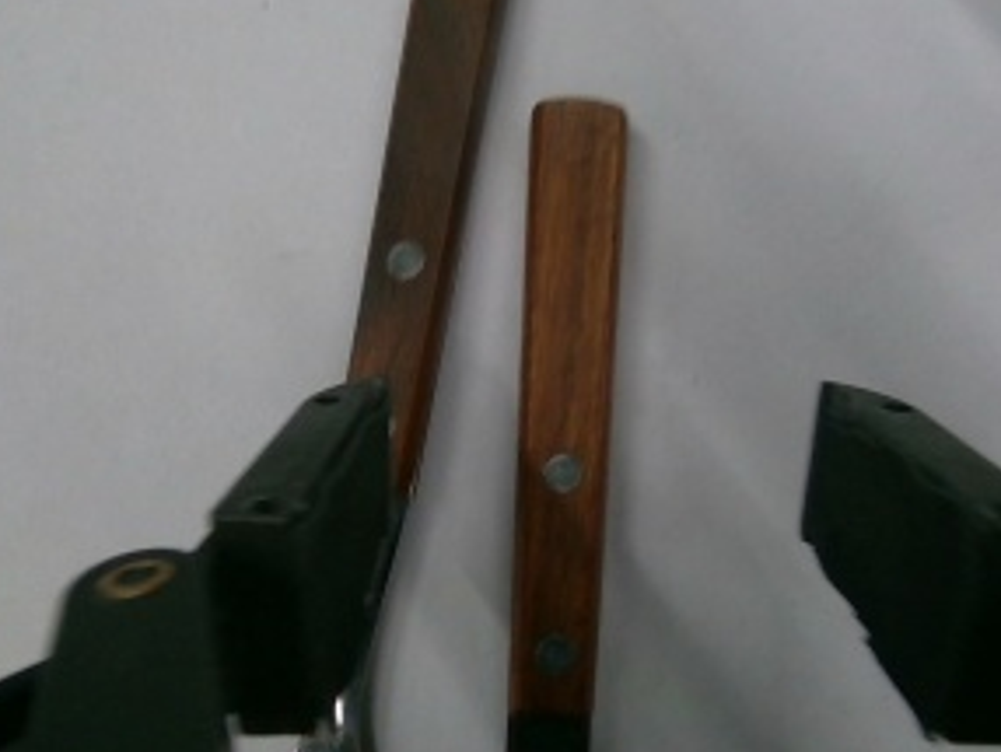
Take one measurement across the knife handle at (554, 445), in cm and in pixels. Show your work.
Physical size ≈ 1.4 cm
Edges: (518, 444), (608, 448)
Size in pixels = sqrt((608 - 518)^2 + (448 - 444)^2) = 90 px
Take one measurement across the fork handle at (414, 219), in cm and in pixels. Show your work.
Physical size ≈ 1.3 cm
Edges: (377, 213), (456, 227)
Size in pixels = sqrt((456 - 377)^2 + (227 - 213)^2) = 80 px
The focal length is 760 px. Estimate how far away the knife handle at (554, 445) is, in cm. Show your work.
Distance = focal length * physical size / size in pixels = 760 * 1.4 / 90 = 11.8 cm
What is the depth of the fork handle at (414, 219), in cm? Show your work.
Distance = focal length * physical size / size in pixels = 760 * 1.3 / 80 = 12.3 cm
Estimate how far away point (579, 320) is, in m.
0.119
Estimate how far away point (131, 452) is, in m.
0.127
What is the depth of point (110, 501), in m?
0.126
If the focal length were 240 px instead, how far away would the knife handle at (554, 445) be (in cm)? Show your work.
Distance = focal length * physical size / size in pixels = 240 * 1.4 / 90 = 3.7 cm
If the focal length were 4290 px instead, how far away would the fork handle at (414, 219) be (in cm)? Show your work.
Distance = focal length * physical size / size in pixels = 4290 * 1.3 / 80 = 69.7 cm
